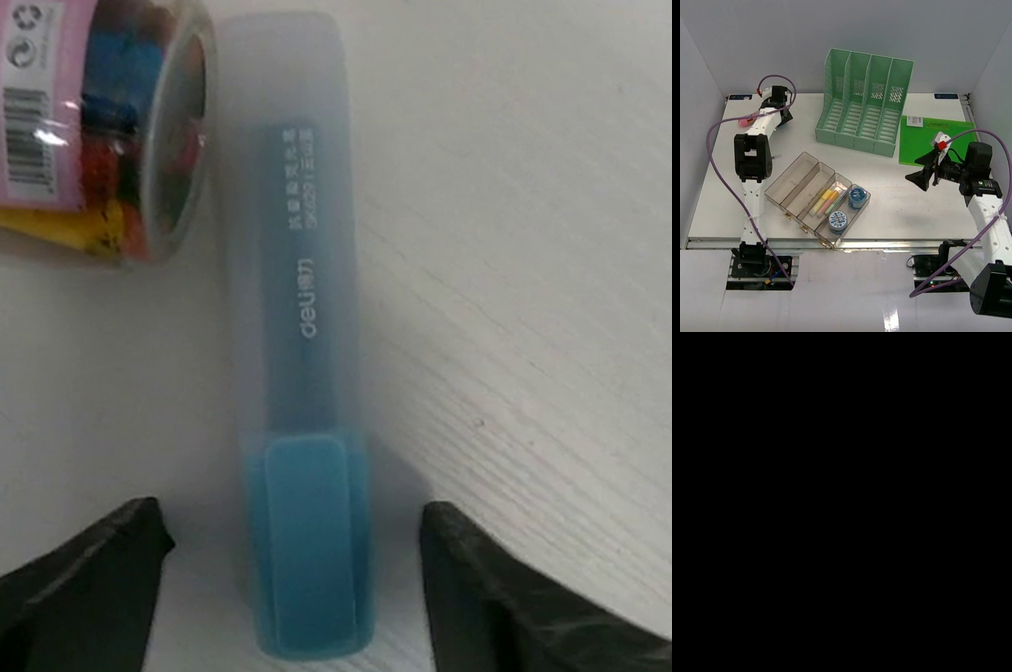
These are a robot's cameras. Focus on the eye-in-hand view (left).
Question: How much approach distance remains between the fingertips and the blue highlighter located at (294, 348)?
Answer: about 1.7 centimetres

